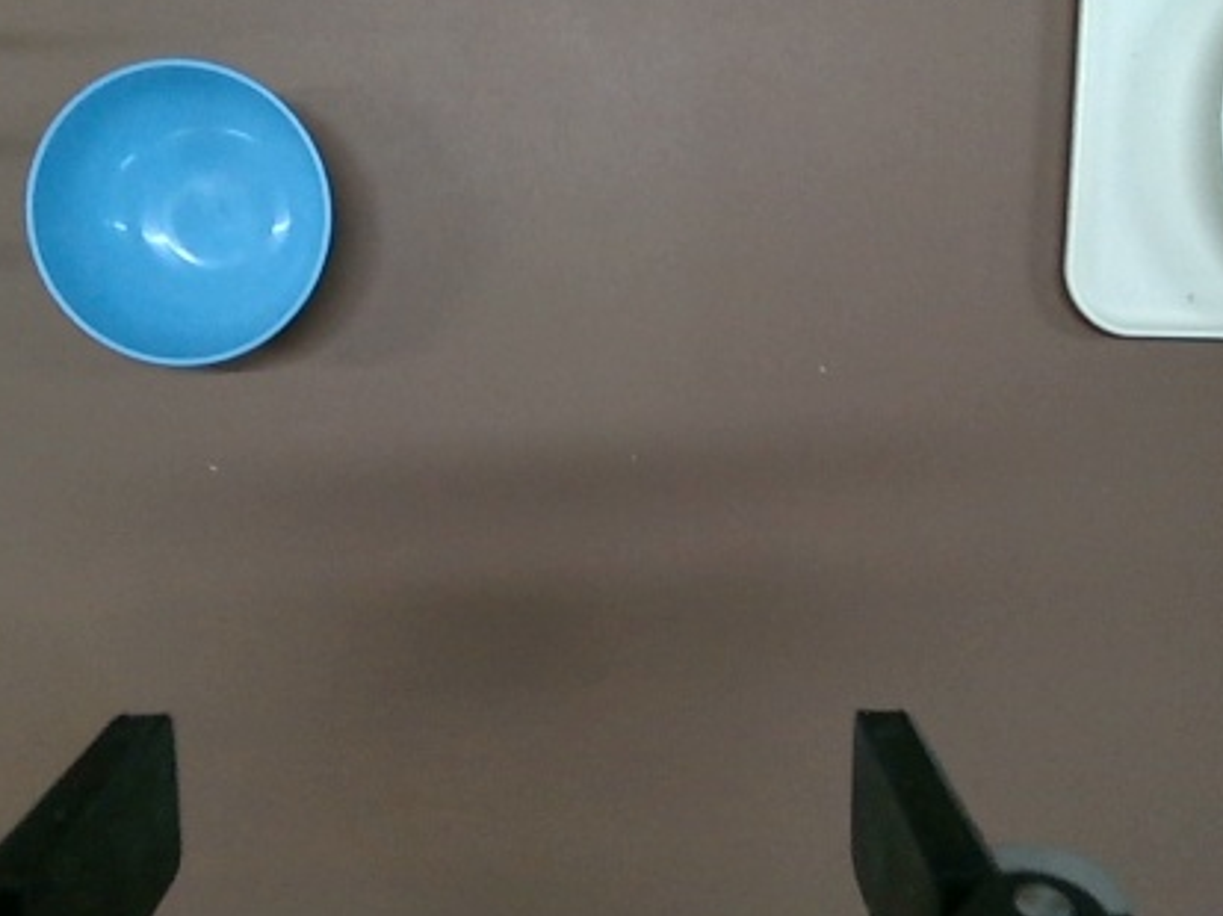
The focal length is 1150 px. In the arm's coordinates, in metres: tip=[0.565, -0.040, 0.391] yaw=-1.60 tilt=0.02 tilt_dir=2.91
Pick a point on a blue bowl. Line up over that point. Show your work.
Blue bowl: pixel (178, 202)
Where the gripper would land: (573, 347)
Error right in the picture ≈ -0.183 m
Error up in the picture ≈ 0.074 m
Picture right, in the arm's axes = (cos(yaw), sin(yaw)) = (cos(-1.60), sin(-1.60)) = (-0.029, -1.000)
Picture up, in the arm's axes = (-sin(yaw), cos(yaw)) = (1.000, -0.029)
Move = error right × picture right + error up × picture up = -0.183 × (-0.029, -1.000) + 0.074 × (1.000, -0.029) = (0.079, 0.181) m
New position = tip + move = (0.565, -0.040) + (0.079, 0.181) = (0.644, 0.141) m
Length of the move = √(0.079² + 0.181²) = 0.197 m
Lined up to begin with (within 0.02 m)? 0.197 ≥ 0.02, so no
